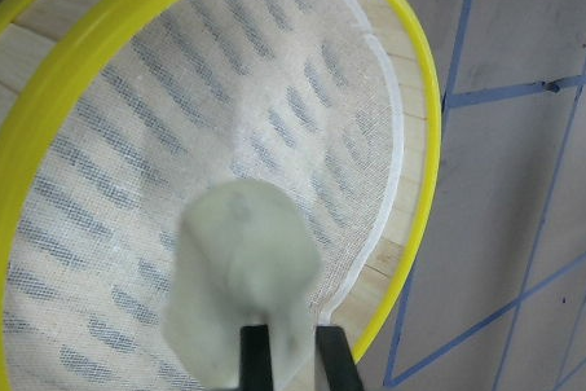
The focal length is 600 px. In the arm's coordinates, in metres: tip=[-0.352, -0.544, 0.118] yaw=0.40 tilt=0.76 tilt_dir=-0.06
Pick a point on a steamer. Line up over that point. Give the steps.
Steamer: pixel (170, 64)
Spot straight below the gripper: (292, 364)
Error right in the image ≈ 0.023 m, ignoring height (the point only appears left of the landing spot because of the viewpoint)
Error up in the image ≈ 0.061 m
Image right, in the arm's axes = (cos(yaw), sin(yaw)) = (cos(0.40), sin(0.40)) = (0.921, 0.389)
Image up, in the arm's axes = (-sin(yaw), cos(yaw)) = (-0.389, 0.921)
Move = error right * image right + error up * image up = 0.023 * (0.921, 0.389) + 0.061 * (-0.389, 0.921) = (-0.003, 0.065) m
Target = tip + move = (-0.352, -0.544) + (-0.003, 0.065) = (-0.355, -0.479) m
Distance to move = sqrt((-0.003)^2 + 0.065^2) = 0.065 m
Lined up before the move (within 0.02 m)? 0.065 >= 0.02, so no
